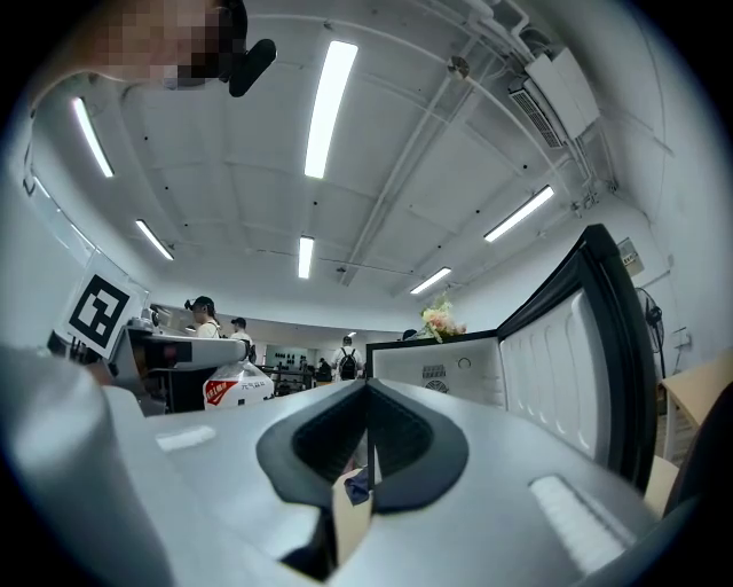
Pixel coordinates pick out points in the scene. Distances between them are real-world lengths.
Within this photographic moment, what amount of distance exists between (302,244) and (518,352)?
103.04 inches

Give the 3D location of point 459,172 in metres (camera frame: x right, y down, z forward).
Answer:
(1.340, -1.736, 2.029)

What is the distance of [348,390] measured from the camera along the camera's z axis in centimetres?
9.5

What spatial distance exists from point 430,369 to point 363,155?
2.508 meters

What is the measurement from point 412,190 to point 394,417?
2896 millimetres

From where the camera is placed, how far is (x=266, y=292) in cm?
407.5

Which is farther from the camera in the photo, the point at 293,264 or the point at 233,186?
the point at 293,264

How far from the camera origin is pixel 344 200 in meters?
2.620

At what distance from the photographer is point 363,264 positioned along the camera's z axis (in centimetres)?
397.3

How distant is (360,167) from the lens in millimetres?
2106

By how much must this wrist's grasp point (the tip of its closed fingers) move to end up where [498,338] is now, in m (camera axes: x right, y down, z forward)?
(0.366, 0.072, 0.290)

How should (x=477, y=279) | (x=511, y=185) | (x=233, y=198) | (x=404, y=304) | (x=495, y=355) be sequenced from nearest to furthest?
(x=495, y=355) < (x=511, y=185) < (x=233, y=198) < (x=477, y=279) < (x=404, y=304)

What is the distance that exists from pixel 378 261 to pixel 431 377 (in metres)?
3.580

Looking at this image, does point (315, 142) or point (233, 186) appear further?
point (233, 186)

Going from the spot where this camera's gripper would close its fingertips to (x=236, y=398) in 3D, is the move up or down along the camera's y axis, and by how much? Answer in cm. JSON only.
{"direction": "down", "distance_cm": 4.5}

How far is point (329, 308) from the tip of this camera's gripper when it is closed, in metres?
4.581

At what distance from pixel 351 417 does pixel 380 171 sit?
2730 millimetres

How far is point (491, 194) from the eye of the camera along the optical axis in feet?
7.443

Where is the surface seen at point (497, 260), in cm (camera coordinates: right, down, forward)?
(326.8, -79.9, 369.8)

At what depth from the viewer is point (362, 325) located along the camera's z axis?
187.47 inches

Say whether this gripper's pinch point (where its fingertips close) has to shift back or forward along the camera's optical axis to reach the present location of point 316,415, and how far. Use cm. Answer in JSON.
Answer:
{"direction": "back", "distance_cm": 4.0}

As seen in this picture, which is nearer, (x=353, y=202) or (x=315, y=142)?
(x=315, y=142)

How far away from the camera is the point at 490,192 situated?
223.8 centimetres

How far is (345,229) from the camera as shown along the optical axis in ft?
10.513

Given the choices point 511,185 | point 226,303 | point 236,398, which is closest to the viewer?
point 236,398

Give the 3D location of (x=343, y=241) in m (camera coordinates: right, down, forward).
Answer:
(-0.496, -1.063, 3.474)

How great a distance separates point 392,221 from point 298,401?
3.195 m
